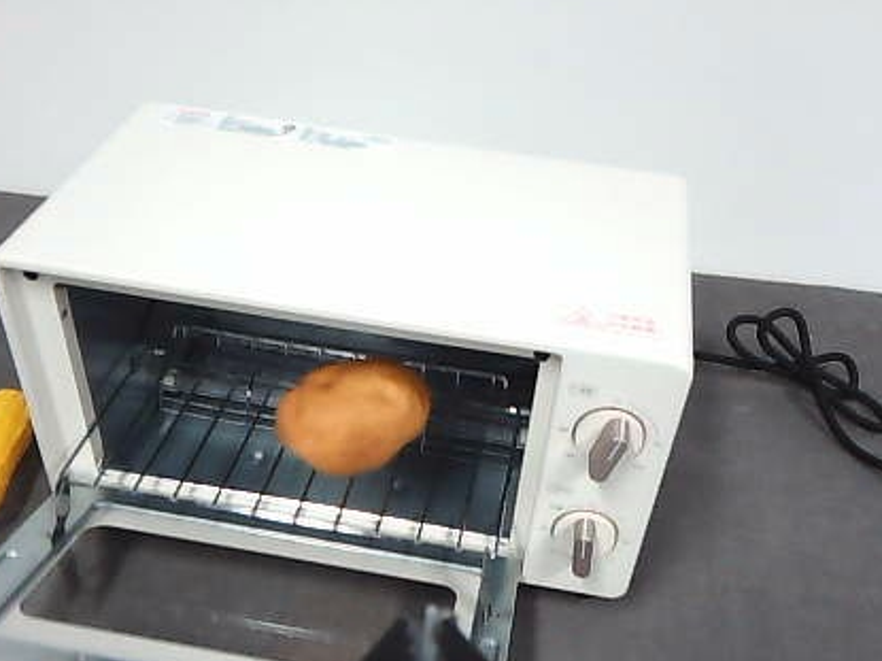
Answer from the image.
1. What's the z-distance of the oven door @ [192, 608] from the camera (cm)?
Its depth is about 57.8 cm.
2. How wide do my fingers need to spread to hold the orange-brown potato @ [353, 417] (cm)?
Close to 8.6 cm.
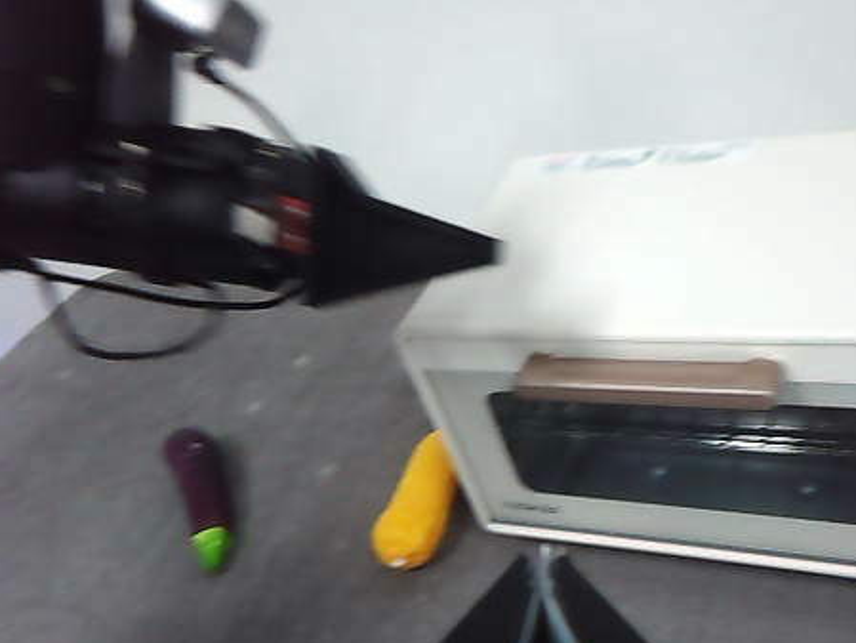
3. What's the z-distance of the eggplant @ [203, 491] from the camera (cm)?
Its depth is about 69.3 cm.
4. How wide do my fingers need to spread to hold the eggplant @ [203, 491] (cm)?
Close to 3.6 cm.
